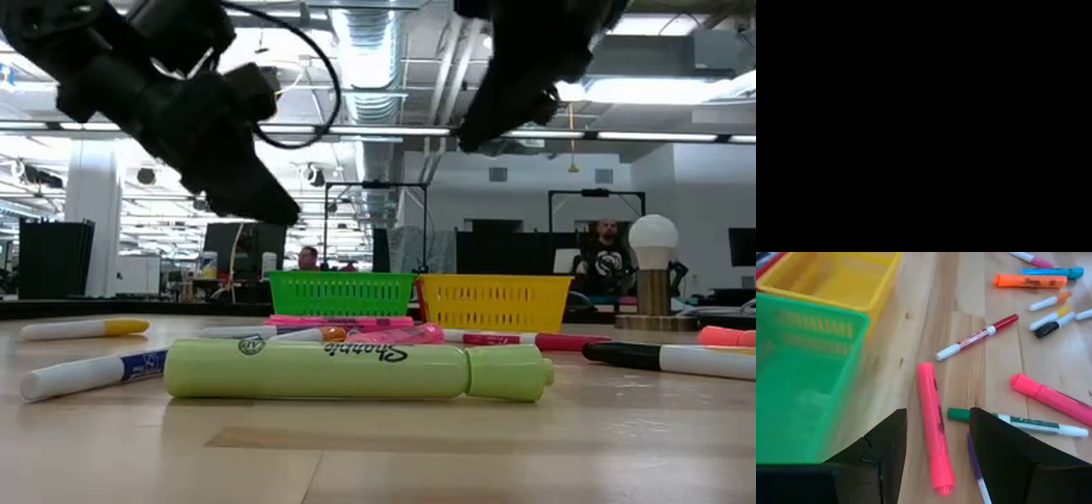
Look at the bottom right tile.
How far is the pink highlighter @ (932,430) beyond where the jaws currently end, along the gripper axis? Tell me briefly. 7 centimetres along the approach axis.
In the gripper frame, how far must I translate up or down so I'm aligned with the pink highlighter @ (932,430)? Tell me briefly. Should be 5 centimetres down.
